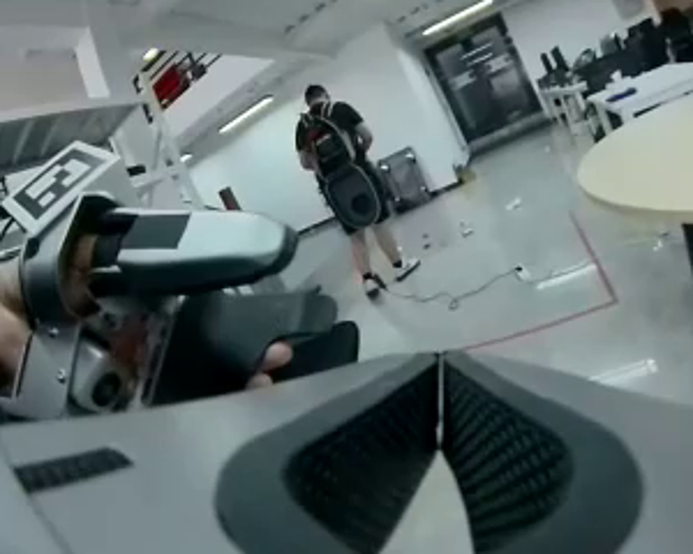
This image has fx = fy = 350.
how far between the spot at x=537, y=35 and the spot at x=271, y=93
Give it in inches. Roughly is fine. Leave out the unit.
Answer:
159
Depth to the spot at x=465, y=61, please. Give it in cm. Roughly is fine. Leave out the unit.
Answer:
422
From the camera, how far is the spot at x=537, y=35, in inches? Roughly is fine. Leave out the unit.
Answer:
143
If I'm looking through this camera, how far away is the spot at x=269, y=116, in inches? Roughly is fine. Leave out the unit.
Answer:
188
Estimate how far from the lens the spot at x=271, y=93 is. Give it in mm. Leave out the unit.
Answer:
4640
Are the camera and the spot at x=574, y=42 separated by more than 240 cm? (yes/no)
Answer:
yes
